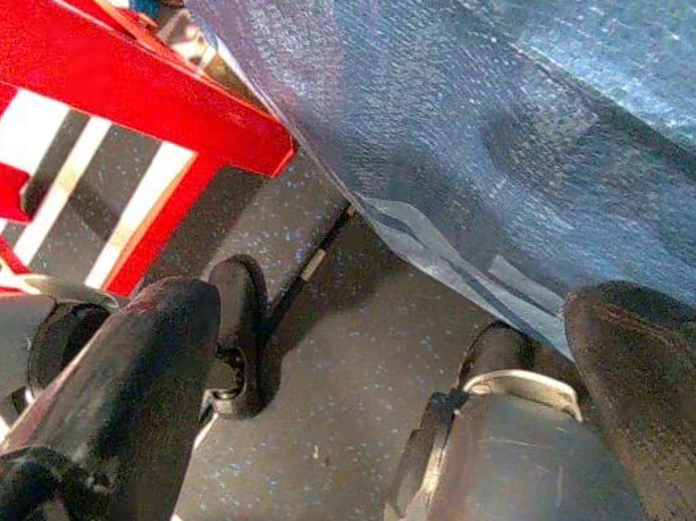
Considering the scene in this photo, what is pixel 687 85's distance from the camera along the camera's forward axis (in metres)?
0.093

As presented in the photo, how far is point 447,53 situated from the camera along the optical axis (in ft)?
0.460

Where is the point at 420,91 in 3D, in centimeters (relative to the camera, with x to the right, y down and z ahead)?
(2.2, -5.2, 16.7)

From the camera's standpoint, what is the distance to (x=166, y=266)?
0.712 metres

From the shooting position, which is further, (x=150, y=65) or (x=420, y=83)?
(x=150, y=65)

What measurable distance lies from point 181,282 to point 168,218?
1.708 ft

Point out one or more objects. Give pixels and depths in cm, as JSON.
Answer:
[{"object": "floor", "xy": [335, 352], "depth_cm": 65.5}]

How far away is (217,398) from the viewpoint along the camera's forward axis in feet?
2.039

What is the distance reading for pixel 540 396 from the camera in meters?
0.273

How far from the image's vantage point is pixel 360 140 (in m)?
0.231

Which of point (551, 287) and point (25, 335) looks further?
point (25, 335)

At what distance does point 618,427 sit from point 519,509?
0.222 ft

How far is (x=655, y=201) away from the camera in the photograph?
12.5 cm

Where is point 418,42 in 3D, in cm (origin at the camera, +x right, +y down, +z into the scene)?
(1.9, -5.8, 14.5)

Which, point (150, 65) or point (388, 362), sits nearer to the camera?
point (150, 65)

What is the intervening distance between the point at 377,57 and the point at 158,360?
128 millimetres

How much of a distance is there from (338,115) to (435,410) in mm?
150

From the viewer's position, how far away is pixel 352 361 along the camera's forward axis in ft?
2.128
